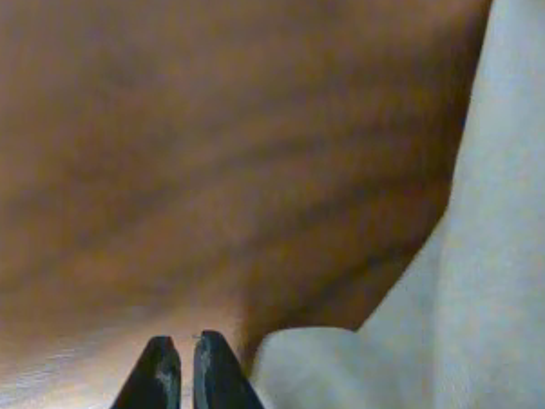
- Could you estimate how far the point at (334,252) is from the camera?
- ~5.0 in
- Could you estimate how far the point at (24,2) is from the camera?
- ~4.0 in
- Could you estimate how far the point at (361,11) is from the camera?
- ~4.9 in
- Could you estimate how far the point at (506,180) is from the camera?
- ~5.4 in
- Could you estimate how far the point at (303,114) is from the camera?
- ~4.8 in
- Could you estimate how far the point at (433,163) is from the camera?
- ~5.3 in
